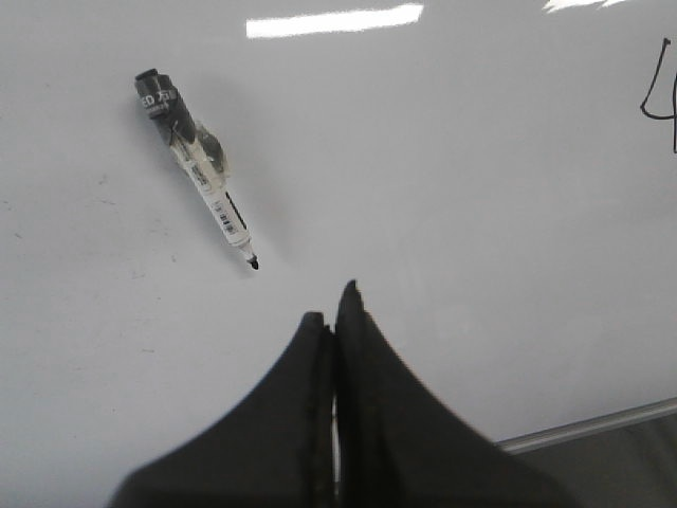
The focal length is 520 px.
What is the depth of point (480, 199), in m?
0.384
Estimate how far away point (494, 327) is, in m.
0.424
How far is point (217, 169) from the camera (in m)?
0.311
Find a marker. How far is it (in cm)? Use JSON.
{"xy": [196, 148], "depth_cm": 30.3}
